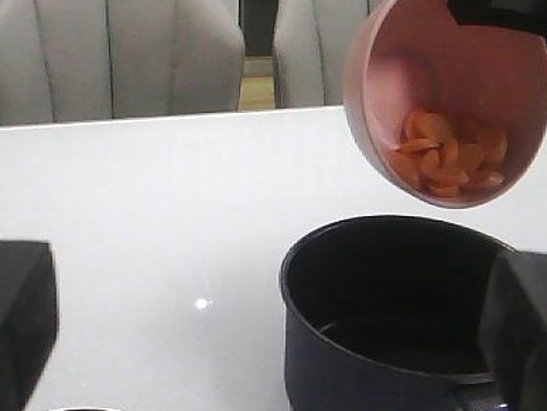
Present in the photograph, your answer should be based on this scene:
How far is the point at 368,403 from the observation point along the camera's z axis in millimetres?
388

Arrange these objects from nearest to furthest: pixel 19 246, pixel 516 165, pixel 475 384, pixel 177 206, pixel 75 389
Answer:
pixel 19 246 < pixel 475 384 < pixel 516 165 < pixel 75 389 < pixel 177 206

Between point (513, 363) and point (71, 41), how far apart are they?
4.296 feet

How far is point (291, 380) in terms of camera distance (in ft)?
1.465

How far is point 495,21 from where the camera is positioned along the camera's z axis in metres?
0.374

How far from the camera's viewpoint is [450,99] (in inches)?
16.64

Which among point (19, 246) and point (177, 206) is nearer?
point (19, 246)

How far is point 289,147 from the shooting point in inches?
33.02

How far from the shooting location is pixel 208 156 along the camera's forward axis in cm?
81.1

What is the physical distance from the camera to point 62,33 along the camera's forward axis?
1282 millimetres

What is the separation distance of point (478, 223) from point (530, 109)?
296mm

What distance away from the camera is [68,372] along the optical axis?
48.8cm

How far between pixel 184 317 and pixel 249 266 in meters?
0.087

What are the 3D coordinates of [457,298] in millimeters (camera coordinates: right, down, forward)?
(130, 65, 502)

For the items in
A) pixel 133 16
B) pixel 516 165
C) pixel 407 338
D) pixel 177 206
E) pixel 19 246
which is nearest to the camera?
pixel 19 246

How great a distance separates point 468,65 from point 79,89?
104.5 centimetres

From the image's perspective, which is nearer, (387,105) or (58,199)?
(387,105)

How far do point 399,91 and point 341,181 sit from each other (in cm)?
35.3

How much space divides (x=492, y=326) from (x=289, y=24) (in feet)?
4.099

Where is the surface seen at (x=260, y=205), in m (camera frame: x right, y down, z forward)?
(-0.013, 0.000, 0.707)

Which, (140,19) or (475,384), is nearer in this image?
(475,384)

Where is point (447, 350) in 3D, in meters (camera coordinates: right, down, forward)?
(0.123, 0.102, 0.507)

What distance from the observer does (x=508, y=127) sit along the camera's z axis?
16.17 inches
